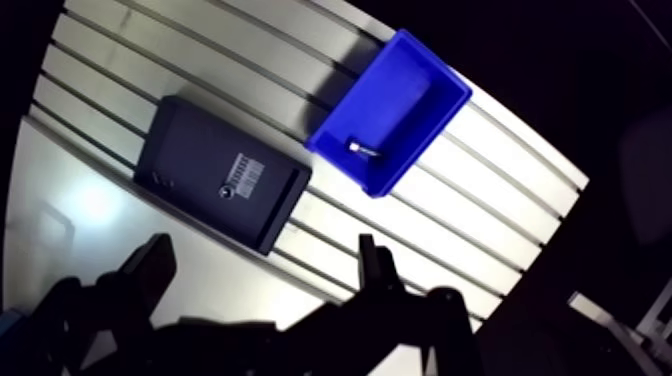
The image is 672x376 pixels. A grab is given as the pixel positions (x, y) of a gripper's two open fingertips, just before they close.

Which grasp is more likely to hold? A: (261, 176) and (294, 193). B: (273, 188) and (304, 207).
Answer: B

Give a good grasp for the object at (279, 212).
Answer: [[235, 140], [244, 121]]

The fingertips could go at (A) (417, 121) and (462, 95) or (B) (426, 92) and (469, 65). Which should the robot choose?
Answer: B

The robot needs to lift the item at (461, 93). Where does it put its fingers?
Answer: [[334, 83], [367, 99]]

